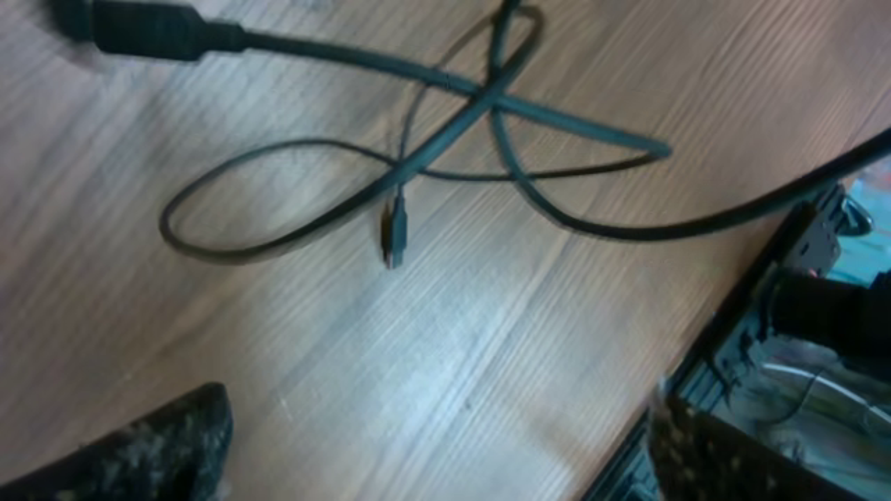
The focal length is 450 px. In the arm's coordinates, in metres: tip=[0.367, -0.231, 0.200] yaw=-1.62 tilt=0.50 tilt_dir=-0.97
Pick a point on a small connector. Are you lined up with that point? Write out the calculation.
Small connector: pixel (394, 224)
Going straight down, the gripper lands at: (312, 255)
Error right in the image ~ 0.053 m
Error up in the image ~ 0.019 m
Image right, in the arm's axes = (cos(yaw), sin(yaw)) = (cos(-1.62), sin(-1.62)) = (-0.049, -0.999)
Image up, in the arm's axes = (-sin(yaw), cos(yaw)) = (0.999, -0.049)
Move = error right * image right + error up * image up = 0.053 * (-0.049, -0.999) + 0.019 * (0.999, -0.049) = (0.016, -0.054) m
New position = tip + move = (0.367, -0.231) + (0.016, -0.054) = (0.383, -0.285) m
Distance to move = sqrt(0.016**2 + (-0.054)**2) = 0.056 m
Lined up (within 0.02 m)? 0.056 >= 0.02, so no
